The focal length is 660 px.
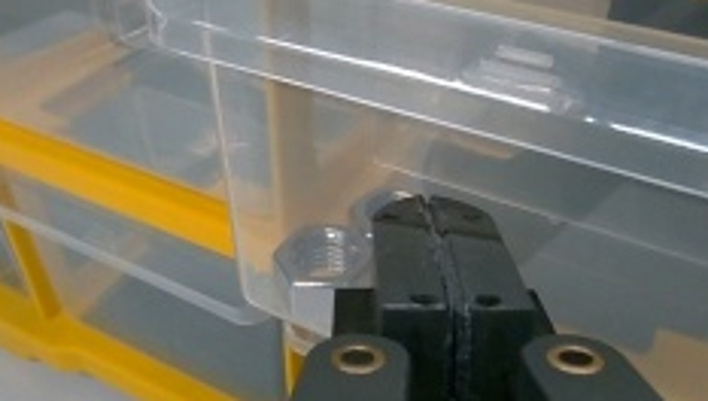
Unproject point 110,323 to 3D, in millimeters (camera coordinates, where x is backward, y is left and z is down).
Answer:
(-258, 94, 48)

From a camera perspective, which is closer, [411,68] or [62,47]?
[411,68]

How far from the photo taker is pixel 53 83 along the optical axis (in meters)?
0.189

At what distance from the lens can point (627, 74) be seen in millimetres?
71

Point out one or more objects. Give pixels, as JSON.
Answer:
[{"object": "clear drawer", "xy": [581, 198]}]

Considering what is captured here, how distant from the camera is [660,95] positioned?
0.070 m

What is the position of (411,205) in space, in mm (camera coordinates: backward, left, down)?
(-124, -11, 1)

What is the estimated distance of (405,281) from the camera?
3.45 inches

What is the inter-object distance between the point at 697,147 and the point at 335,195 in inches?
3.14

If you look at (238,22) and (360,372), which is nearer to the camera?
(360,372)

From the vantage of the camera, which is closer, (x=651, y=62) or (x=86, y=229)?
(x=651, y=62)

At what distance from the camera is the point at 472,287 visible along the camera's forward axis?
0.280 feet

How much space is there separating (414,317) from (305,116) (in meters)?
0.054

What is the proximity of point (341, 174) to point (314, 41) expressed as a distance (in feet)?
0.168

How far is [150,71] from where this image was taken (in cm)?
16.7

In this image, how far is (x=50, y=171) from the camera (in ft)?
0.652

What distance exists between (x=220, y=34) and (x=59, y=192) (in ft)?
0.423

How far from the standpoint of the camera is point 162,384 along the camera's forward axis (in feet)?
0.812
